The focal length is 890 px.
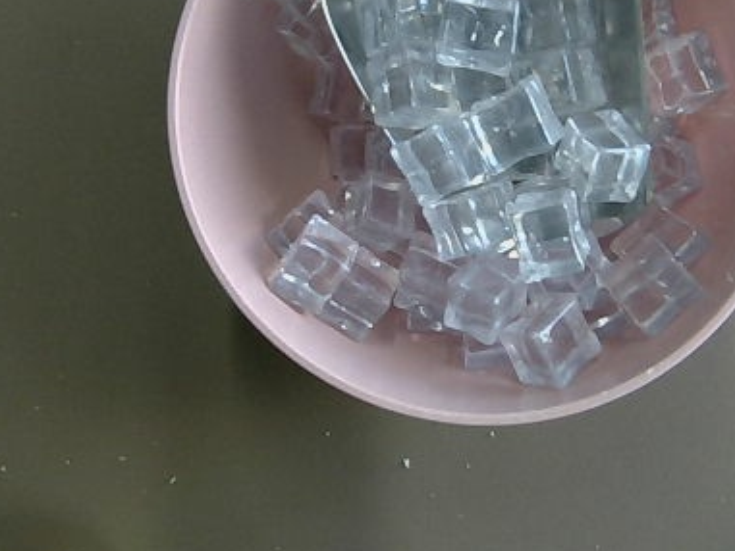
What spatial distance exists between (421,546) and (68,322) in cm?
17.8

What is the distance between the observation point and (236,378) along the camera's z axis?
0.385 meters

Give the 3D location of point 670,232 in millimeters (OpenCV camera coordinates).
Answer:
(106, -15, 307)

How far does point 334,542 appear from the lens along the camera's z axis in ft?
1.251

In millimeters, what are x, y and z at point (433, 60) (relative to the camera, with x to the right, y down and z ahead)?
(21, -70, 285)

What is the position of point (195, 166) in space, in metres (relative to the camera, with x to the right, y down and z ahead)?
(-0.056, -0.036, 0.292)

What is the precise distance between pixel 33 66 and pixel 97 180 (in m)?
0.058

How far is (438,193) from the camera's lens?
11.47 inches

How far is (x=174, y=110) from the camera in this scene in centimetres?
28.4

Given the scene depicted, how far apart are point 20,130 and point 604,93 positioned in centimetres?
25.3

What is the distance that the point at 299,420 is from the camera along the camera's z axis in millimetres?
383

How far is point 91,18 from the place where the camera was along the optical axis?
38.9cm

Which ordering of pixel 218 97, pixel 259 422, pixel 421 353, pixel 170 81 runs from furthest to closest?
pixel 259 422 → pixel 421 353 → pixel 218 97 → pixel 170 81

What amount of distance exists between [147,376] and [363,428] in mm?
95

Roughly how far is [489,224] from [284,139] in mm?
98

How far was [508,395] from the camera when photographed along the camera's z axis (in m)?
0.295

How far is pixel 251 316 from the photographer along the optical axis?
0.283m

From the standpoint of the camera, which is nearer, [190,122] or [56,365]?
[190,122]

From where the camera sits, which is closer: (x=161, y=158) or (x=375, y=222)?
(x=375, y=222)

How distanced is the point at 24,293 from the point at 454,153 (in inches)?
8.31

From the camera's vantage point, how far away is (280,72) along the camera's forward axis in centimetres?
34.1

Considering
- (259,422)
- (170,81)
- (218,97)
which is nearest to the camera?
(170,81)

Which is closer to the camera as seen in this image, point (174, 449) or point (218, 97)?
point (218, 97)
